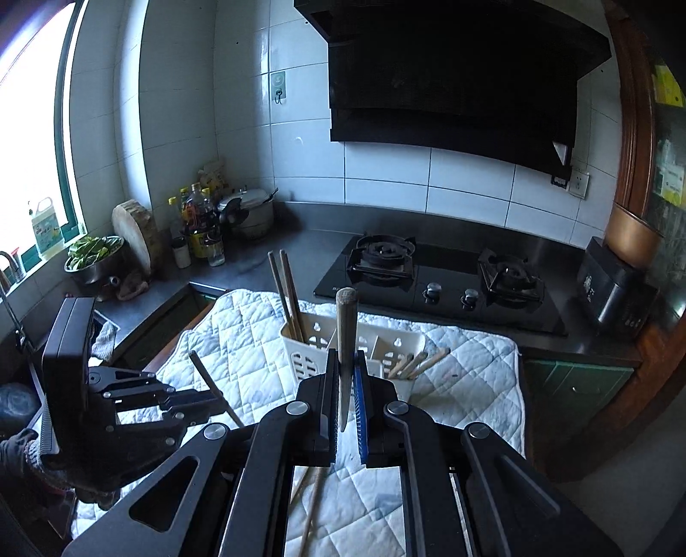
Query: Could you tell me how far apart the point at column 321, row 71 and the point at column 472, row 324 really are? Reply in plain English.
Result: The segment joining the point at column 321, row 71 and the point at column 472, row 324 has a length of 1018 millimeters.
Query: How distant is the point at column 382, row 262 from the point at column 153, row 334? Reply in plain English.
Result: The direct distance between the point at column 153, row 334 and the point at column 382, row 262 works out to 751 millimeters.
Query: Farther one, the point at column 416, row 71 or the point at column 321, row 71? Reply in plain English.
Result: Of the point at column 416, row 71 and the point at column 321, row 71, the one farther from the camera is the point at column 321, row 71.
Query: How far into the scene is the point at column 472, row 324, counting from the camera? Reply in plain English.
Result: The point at column 472, row 324 sits 598 millimeters from the camera.
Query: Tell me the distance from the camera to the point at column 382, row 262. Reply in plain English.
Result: The camera sees the point at column 382, row 262 at a depth of 795 millimeters.
